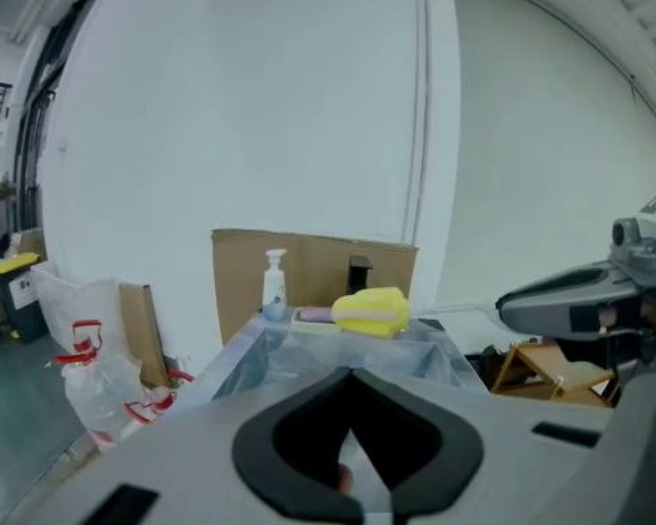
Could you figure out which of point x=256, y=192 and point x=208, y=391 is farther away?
Point x=256, y=192
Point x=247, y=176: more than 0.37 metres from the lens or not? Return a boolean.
True
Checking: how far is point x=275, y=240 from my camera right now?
0.574 metres
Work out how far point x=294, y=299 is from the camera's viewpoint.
0.598 metres
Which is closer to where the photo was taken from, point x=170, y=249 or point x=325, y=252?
Point x=325, y=252
